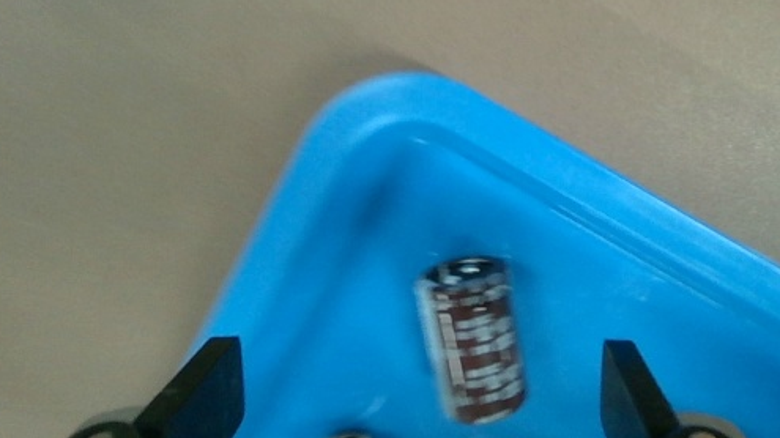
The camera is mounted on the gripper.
<question>Compute the real length of the dark brown electrolytic capacitor.</question>
<answer>Approximately 0.051 m</answer>
<question>the dark brown electrolytic capacitor how wide</question>
<answer>Approximately 0.028 m</answer>
<question>distance camera the tray</question>
<answer>Approximately 0.199 m</answer>
<question>distance from camera to the dark brown electrolytic capacitor?</question>
<answer>Approximately 0.185 m</answer>
